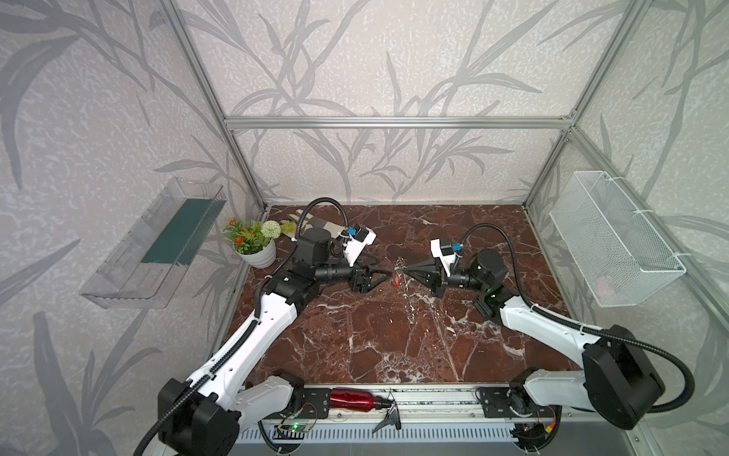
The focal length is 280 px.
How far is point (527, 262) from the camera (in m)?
1.06
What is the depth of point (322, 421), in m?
0.73
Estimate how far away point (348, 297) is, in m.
0.96
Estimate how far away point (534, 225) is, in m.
1.23
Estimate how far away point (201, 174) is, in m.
0.88
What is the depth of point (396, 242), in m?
1.11
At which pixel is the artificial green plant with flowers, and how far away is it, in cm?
(250, 236), 88.4 cm
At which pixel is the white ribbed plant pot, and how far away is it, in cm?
(262, 259), 97.4 cm
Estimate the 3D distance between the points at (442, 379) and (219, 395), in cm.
59.4
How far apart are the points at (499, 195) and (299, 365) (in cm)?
105.2
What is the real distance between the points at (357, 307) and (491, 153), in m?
0.78
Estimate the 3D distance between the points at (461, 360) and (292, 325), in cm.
53.1
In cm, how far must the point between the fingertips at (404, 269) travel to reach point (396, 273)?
2.2
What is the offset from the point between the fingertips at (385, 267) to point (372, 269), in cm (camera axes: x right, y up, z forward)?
-3.0, 0.6, -7.7
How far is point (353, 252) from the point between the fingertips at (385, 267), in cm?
11.1
